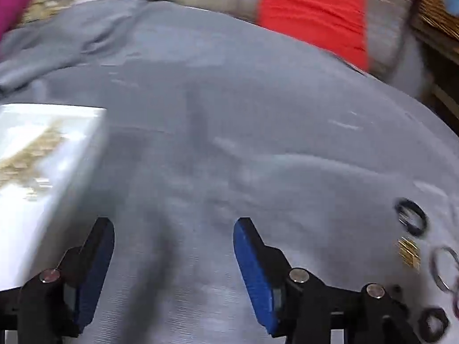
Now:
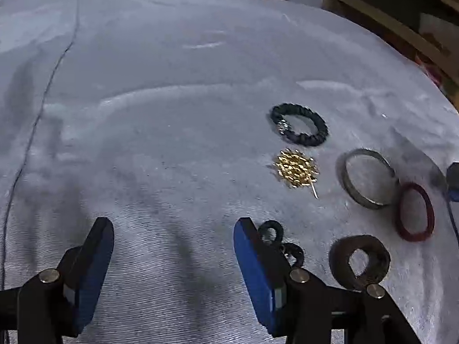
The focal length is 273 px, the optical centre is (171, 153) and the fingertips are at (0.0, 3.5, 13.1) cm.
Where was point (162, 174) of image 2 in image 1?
[325, 235]
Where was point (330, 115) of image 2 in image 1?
[429, 214]
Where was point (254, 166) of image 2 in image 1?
[383, 243]
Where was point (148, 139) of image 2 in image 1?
[313, 202]
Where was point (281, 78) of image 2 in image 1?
[402, 174]
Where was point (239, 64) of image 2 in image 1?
[372, 152]
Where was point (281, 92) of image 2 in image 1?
[402, 186]
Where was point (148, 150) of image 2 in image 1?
[314, 212]
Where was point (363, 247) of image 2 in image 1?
[436, 315]
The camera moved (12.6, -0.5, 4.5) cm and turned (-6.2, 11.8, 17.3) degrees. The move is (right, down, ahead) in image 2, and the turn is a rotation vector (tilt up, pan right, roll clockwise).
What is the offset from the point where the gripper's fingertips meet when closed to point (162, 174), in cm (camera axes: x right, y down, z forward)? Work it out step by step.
Same point in image 1: (325, 235)
Lens distortion: too large to triangulate
Depth ≈ 21.6 cm
Right of the camera = (x - centre x) * depth / focal length = (162 - 171) * 21.6 / 273 = -0.7 cm
Down from the camera = (y - centre y) * depth / focal length = (174 - 153) * 21.6 / 273 = 1.7 cm
From the fingertips = (right, down, depth) - fingertips = (-0.7, 1.7, 21.6) - (0.0, 3.5, 13.1) = (-0.7, -1.8, 8.5) cm
Between the fingers? no
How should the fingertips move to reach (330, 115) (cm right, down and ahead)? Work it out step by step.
Same point in image 1: (429, 214)
Lens distortion: too large to triangulate
Depth ≈ 25.3 cm
Right of the camera ≈ 16.9 cm
Down from the camera ≈ -4.0 cm
From the fingertips = (right, down, depth) - fingertips = (16.9, -4.0, 25.3) - (0.0, 3.5, 13.1) = (16.9, -7.5, 12.2) cm
Between the fingers? no
